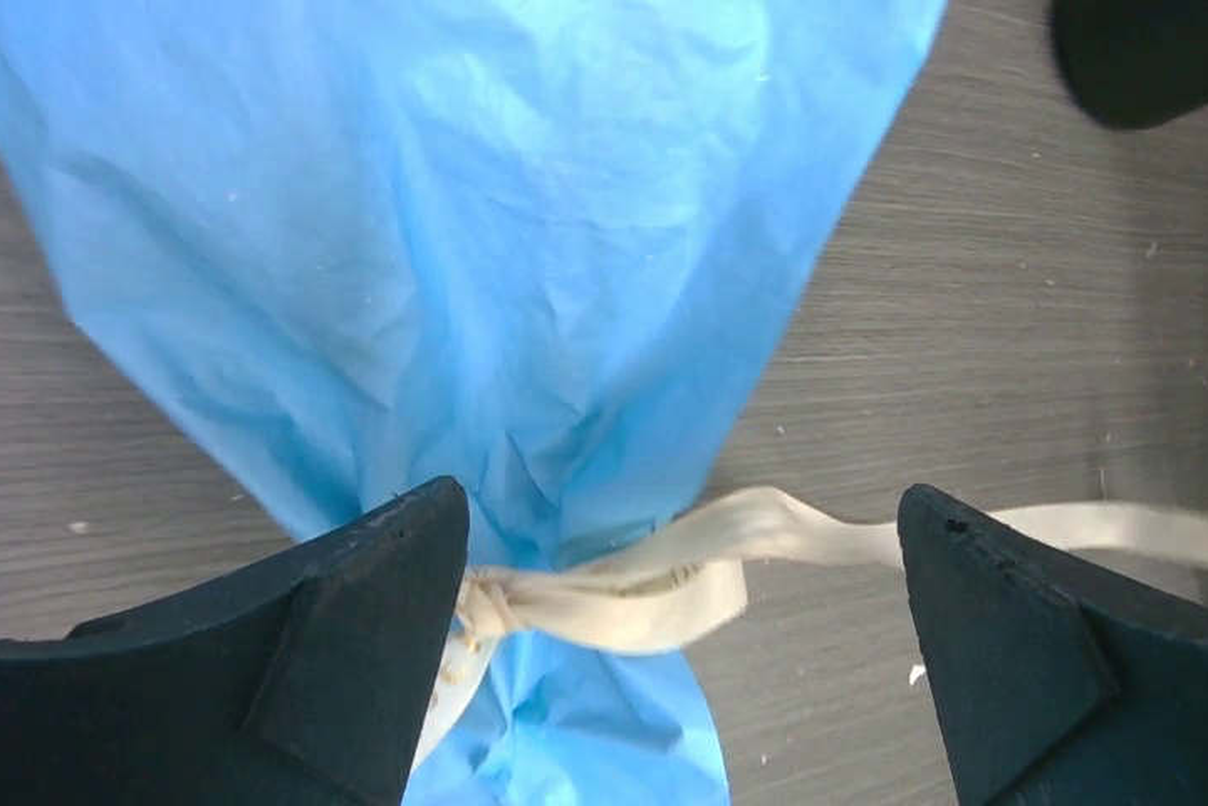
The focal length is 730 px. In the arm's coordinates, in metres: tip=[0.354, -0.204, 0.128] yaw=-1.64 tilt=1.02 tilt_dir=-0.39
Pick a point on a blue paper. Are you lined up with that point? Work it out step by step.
Blue paper: pixel (433, 225)
Going straight down, the gripper lands at: (583, 485)
Offset right in the picture ~ -0.044 m
Offset up in the picture ~ 0.061 m
Picture right, in the arm's axes = (cos(yaw), sin(yaw)) = (cos(-1.64), sin(-1.64)) = (-0.069, -0.998)
Picture up, in the arm's axes = (-sin(yaw), cos(yaw)) = (0.998, -0.069)
Move = offset right * picture right + offset up * picture up = -0.044 * (-0.069, -0.998) + 0.061 * (0.998, -0.069) = (0.064, 0.040) m
Target = tip + move = (0.354, -0.204) + (0.064, 0.040) = (0.418, -0.164) m
Length of the move = sqrt(0.064**2 + 0.040**2) = 0.075 m
Lined up (within 0.02 m)? 0.075 >= 0.02, so no
